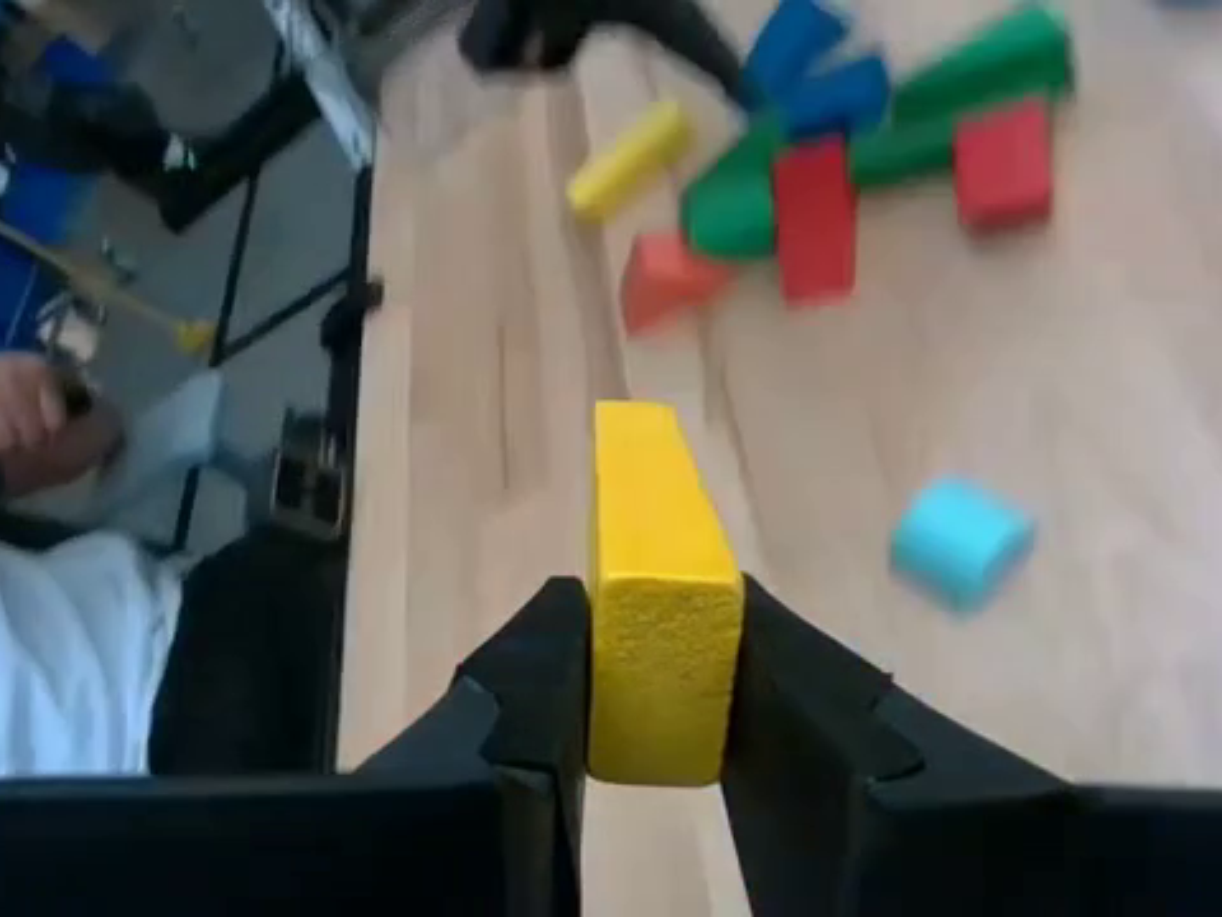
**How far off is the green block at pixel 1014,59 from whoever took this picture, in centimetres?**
Around 30.5 centimetres.

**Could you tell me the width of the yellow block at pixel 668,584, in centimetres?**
I'd put it at 1.5 centimetres.

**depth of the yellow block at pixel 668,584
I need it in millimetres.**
The camera is 85 millimetres from the yellow block at pixel 668,584.

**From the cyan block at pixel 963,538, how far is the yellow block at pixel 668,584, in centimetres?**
~19.9 centimetres

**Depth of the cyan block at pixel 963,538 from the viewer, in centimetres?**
The camera is 25.2 centimetres from the cyan block at pixel 963,538.

